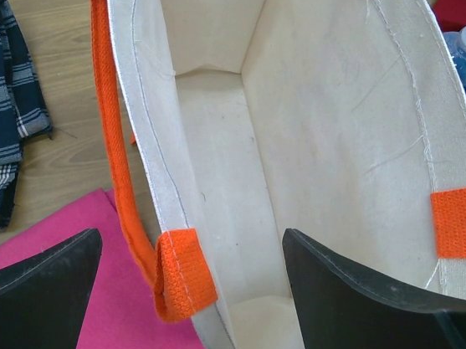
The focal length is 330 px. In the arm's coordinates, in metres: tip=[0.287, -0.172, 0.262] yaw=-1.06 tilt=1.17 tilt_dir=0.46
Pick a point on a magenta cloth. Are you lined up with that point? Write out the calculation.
Magenta cloth: at (103, 343)
Going straight down, the gripper lands at: (189, 240)
Offset right in the picture: about -0.072 m
Offset up in the picture: about -0.075 m
Picture right, in the arm's axes = (cos(yaw), sin(yaw)) = (cos(-1.06), sin(-1.06)) = (0.489, -0.872)
Picture up, in the arm's axes = (-sin(yaw), cos(yaw)) = (0.872, 0.489)
Move = offset right * picture right + offset up * picture up = -0.072 * (0.489, -0.872) + (-0.075) * (0.872, 0.489) = (-0.101, 0.026) m
Goal = tip + move = (0.287, -0.172) + (-0.101, 0.026) = (0.186, -0.146) m
Length of the move = sqrt((-0.101)^2 + 0.026^2) = 0.104 m
Lined up (within 0.02 m)? 0.104 >= 0.02, so no
